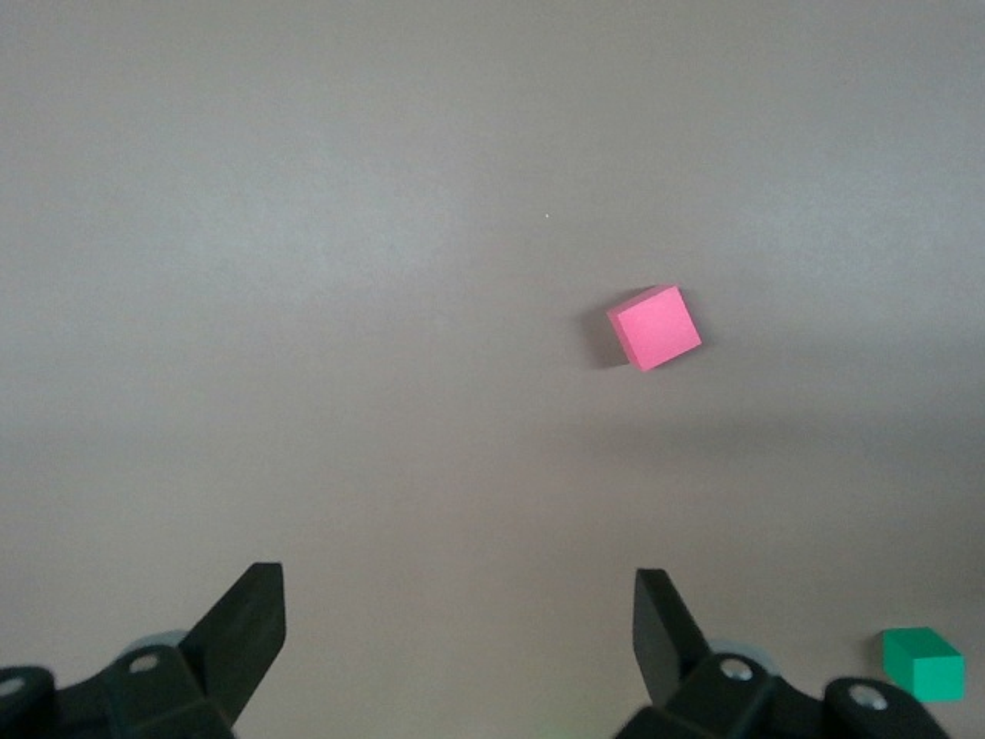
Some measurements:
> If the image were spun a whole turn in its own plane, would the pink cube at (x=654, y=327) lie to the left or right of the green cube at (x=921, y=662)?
left
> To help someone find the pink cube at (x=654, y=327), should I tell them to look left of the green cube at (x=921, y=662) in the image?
yes
